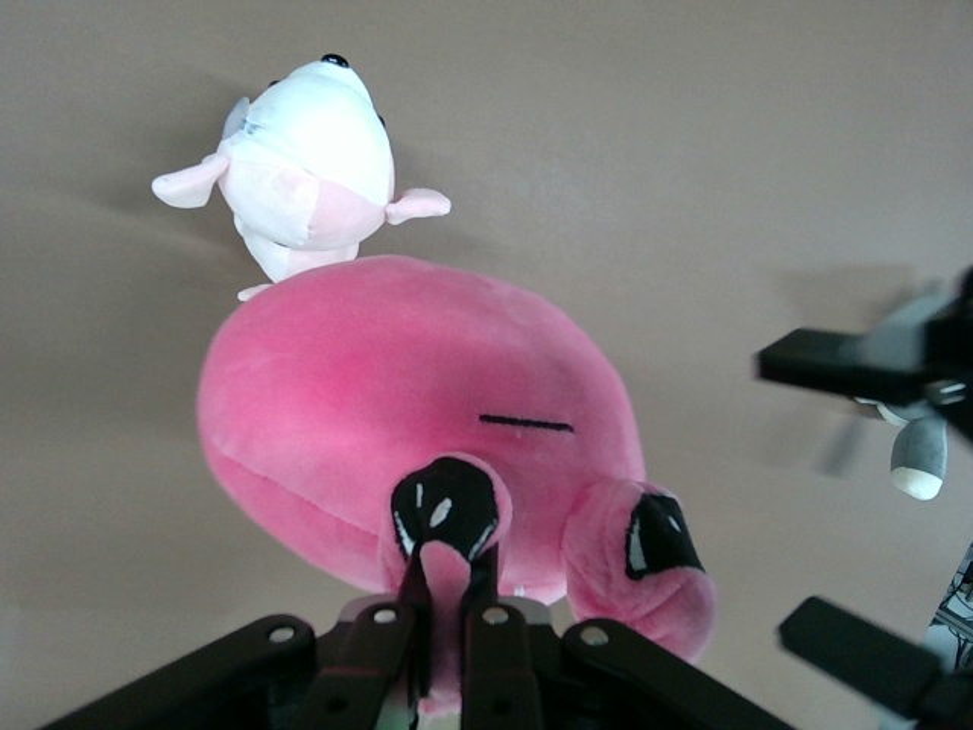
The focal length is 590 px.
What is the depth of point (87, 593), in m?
0.508
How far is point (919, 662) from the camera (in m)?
0.277
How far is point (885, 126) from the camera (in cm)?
67.7
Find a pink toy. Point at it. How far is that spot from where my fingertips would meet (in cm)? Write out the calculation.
Where the fingertips would meet: pixel (454, 594), depth ≈ 16.4 cm
Pink toy: pixel (400, 406), depth ≈ 18.2 cm
Forward = object depth - fingertip depth = 18.2 - 16.4 = 1.8 cm
Right of the fingertips ≈ -1.8 cm
Down from the fingertips ≈ -5.1 cm
Distance = √(forward² + right² + down²) = √(1.8² + (-1.8)² + (-5.1)²) = 5.7 cm
